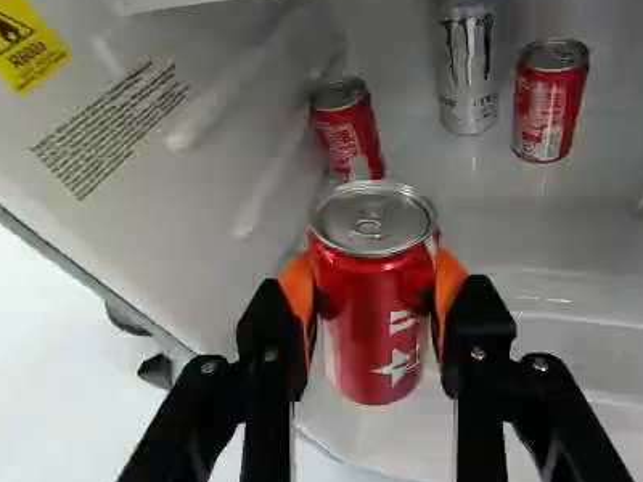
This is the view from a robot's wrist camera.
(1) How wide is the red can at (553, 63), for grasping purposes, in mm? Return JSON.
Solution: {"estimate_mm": 54}
